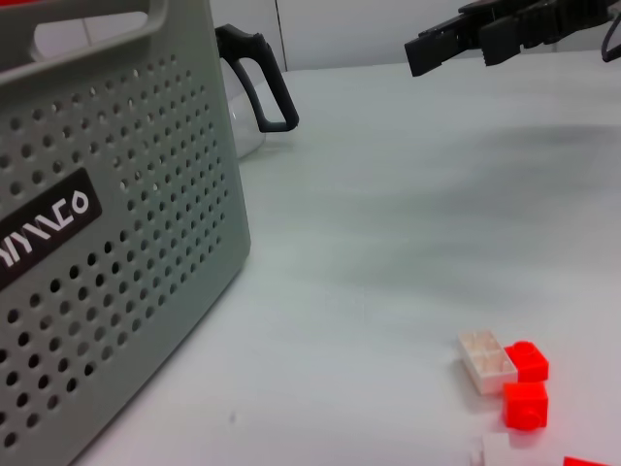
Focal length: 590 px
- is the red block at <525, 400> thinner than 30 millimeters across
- yep
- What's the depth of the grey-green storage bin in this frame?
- 261 millimeters
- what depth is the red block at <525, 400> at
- 232 millimeters
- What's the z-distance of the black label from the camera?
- 218 millimeters
